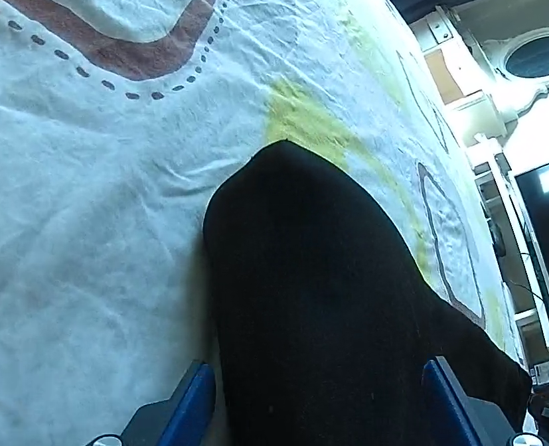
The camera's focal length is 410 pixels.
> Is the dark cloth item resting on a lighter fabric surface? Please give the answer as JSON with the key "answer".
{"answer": "yes"}
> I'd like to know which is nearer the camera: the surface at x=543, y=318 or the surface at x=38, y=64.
The surface at x=38, y=64.
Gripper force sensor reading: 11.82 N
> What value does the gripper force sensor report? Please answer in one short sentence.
The gripper force sensor reports 11.82 N.
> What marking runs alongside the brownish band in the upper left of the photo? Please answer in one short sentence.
A row of dark dashes runs alongside the brownish band.
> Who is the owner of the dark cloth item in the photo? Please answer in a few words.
The photo cannot show that.
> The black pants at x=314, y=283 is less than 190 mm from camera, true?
Yes.
